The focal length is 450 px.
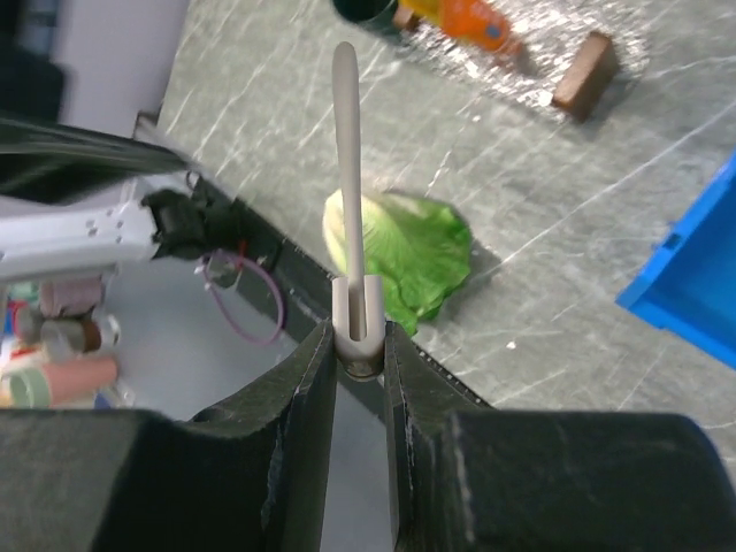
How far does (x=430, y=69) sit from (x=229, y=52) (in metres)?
0.34

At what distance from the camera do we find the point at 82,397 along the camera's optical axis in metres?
0.89

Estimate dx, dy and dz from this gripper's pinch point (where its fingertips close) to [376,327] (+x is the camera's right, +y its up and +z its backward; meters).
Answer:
(0.005, 0.003, 0.022)

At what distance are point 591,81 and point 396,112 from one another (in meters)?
0.23

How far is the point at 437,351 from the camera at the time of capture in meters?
0.54

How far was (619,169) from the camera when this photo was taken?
16.29 inches

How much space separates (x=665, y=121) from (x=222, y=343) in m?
0.66

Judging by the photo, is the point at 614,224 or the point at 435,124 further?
the point at 435,124

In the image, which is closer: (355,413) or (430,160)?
(430,160)

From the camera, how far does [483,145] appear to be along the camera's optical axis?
0.48 meters

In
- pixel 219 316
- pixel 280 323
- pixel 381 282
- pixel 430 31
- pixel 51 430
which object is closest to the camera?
pixel 51 430

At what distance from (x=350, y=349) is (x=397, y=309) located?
33.6 cm

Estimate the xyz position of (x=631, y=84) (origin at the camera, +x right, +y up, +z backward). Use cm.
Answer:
(22.9, 16.9, -40.1)

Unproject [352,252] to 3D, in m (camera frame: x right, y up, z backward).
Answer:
(-0.008, 0.007, -0.149)

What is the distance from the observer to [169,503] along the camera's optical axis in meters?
0.04

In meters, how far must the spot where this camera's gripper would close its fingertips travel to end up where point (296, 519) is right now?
0.08

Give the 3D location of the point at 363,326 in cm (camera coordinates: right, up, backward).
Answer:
(-0.4, -1.5, -13.0)

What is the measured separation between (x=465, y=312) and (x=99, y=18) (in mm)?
669

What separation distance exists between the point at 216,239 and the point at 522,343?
0.43 m

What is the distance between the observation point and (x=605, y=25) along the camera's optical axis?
1.331 feet

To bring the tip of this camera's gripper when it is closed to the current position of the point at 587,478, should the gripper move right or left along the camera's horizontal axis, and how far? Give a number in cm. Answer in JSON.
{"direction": "right", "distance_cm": 2.0}

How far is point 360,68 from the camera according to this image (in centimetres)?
54.5

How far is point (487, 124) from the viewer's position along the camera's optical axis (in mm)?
473

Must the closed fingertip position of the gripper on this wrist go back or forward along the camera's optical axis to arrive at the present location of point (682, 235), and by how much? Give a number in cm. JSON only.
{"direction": "forward", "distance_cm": 15.2}

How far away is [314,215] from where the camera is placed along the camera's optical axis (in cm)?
61.0

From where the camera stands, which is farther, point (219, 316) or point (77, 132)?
point (219, 316)

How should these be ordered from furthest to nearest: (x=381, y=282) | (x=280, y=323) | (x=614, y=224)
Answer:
(x=280, y=323), (x=614, y=224), (x=381, y=282)
